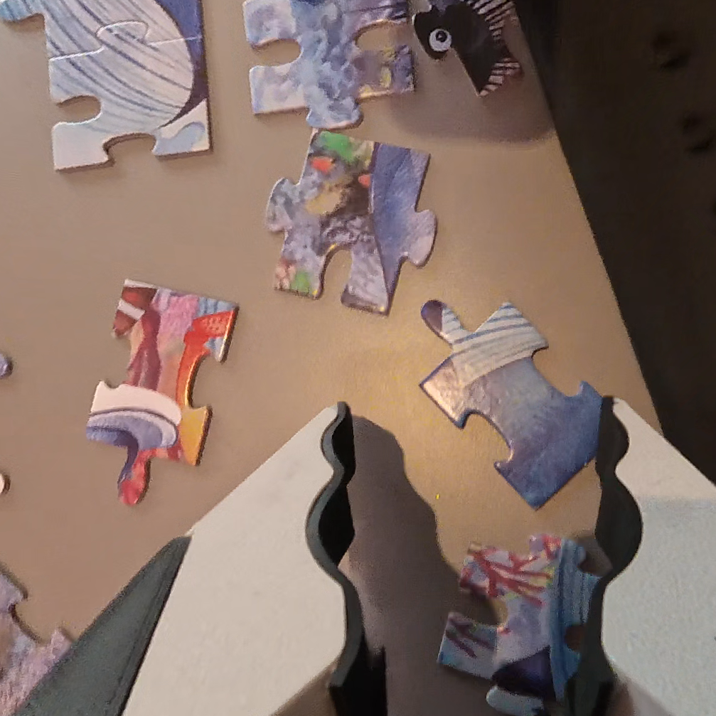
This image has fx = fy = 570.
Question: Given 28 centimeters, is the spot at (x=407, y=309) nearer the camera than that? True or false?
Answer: True.

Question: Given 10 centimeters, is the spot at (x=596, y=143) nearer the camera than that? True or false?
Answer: False.

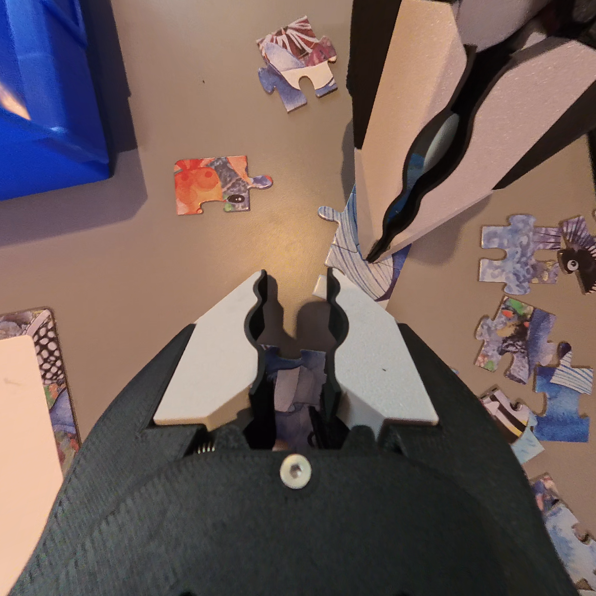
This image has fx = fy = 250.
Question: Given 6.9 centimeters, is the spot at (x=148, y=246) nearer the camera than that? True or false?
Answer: False.

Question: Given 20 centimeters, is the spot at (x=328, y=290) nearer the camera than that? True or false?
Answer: True.

